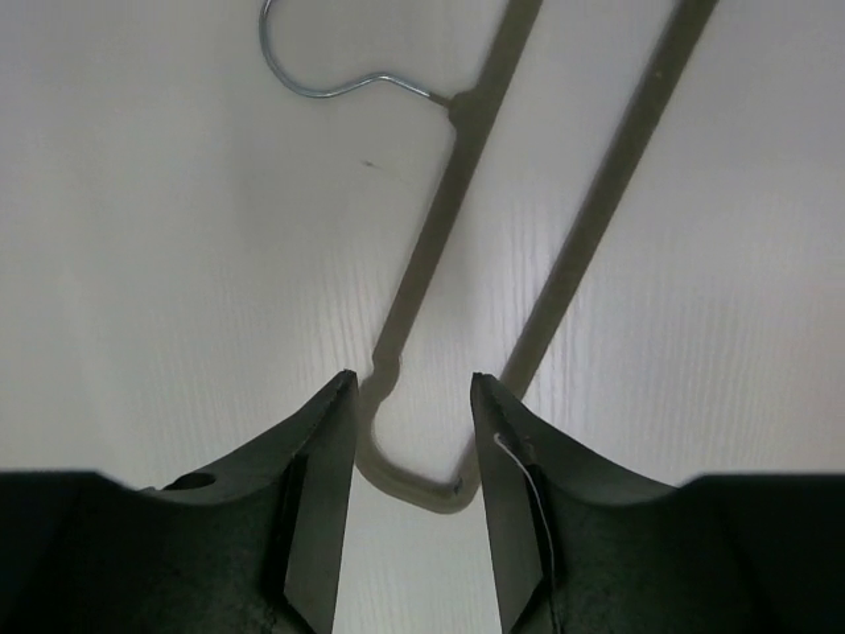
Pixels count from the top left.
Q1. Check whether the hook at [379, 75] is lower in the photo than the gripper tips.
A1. No

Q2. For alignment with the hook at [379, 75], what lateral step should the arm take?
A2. Left by 1.7 centimetres

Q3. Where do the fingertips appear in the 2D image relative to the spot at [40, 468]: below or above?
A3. Above

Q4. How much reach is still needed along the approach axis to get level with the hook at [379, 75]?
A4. 12.9 centimetres

